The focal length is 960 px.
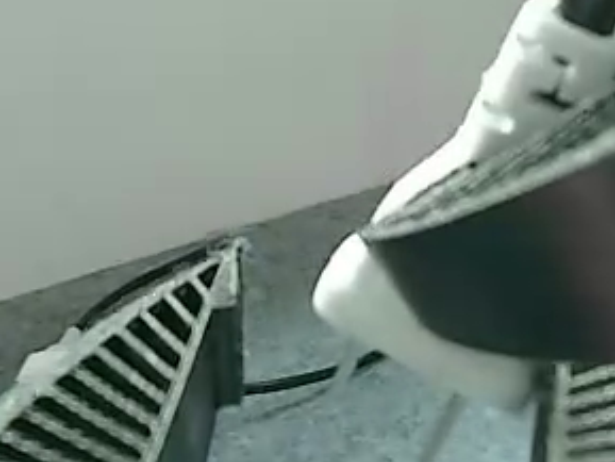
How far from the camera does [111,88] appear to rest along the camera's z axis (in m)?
0.480

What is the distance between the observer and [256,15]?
506 millimetres

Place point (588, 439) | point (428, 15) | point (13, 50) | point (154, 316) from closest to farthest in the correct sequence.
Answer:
point (588, 439)
point (154, 316)
point (13, 50)
point (428, 15)

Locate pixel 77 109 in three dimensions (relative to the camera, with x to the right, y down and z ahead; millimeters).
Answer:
(-115, -60, 475)

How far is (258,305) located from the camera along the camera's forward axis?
18.71 inches

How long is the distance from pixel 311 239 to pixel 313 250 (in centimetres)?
1.4

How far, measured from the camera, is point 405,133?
595mm

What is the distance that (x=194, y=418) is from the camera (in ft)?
0.370

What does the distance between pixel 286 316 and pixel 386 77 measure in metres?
0.177

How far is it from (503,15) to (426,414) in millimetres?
297

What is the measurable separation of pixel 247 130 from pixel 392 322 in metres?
0.431

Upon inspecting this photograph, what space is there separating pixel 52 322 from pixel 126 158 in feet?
0.298

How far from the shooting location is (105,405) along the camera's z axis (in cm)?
10.2

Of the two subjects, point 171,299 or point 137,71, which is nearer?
point 171,299

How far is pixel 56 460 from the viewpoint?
0.309 ft

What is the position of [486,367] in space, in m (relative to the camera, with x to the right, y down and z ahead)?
(0.019, 0.015, 0.107)

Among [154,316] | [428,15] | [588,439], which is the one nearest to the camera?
[588,439]

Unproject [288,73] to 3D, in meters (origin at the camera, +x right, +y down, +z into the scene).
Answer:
(-0.011, -0.088, 0.532)

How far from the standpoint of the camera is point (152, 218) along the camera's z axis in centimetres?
52.4

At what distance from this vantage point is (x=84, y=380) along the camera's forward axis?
0.104m

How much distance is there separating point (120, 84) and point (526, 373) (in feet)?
1.324

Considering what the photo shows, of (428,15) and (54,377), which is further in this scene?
(428,15)

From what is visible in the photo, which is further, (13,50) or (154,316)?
(13,50)
